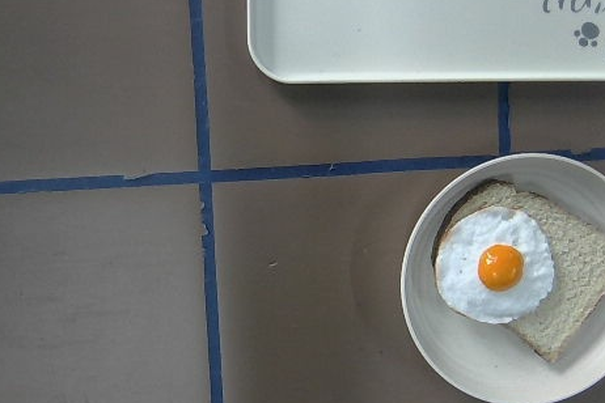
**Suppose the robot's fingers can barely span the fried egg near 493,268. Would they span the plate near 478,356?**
no

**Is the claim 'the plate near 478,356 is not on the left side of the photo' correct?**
yes

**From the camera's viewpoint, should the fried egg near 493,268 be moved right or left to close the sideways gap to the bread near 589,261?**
right

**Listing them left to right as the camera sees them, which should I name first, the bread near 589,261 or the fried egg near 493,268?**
the fried egg

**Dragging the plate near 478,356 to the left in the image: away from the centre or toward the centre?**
toward the centre

